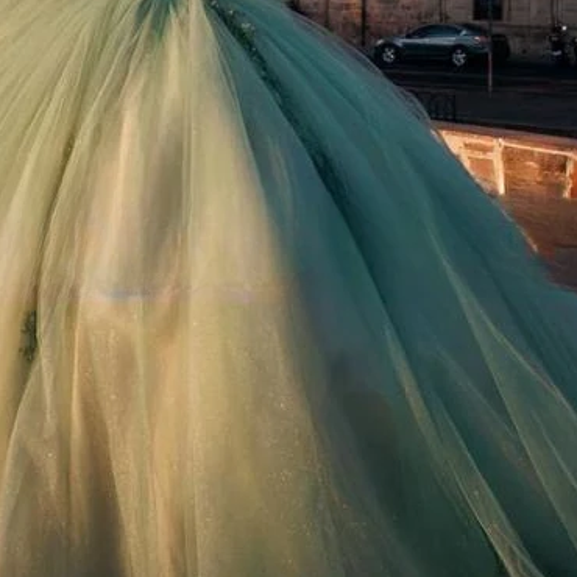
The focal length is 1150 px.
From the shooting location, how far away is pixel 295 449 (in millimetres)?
1698

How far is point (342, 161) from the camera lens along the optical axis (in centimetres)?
207

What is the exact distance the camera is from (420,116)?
2575mm

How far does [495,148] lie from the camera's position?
23.5ft

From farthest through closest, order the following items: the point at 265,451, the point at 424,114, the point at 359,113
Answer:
the point at 424,114 > the point at 359,113 > the point at 265,451

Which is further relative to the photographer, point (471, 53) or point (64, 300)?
point (471, 53)

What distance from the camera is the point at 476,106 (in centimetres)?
1899

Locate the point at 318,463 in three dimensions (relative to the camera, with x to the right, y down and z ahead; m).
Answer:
(0.04, 0.26, 1.71)

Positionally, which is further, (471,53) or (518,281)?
(471,53)

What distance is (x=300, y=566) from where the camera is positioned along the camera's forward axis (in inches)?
66.3

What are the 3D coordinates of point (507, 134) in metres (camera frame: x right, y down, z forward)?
(1.41, -1.00, 7.57)

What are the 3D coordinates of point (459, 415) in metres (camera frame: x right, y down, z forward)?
(0.28, 0.21, 1.95)

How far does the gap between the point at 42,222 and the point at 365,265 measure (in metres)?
0.54

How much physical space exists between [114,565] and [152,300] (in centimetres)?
40

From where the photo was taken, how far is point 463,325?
2019 millimetres

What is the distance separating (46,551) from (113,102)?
78 centimetres

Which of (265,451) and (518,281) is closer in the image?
(265,451)

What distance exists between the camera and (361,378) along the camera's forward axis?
6.00ft

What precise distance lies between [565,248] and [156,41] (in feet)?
11.6

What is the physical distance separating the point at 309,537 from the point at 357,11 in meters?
32.0

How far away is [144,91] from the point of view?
198cm

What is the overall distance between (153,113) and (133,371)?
47 centimetres

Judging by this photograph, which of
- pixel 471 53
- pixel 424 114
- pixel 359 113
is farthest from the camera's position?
pixel 471 53
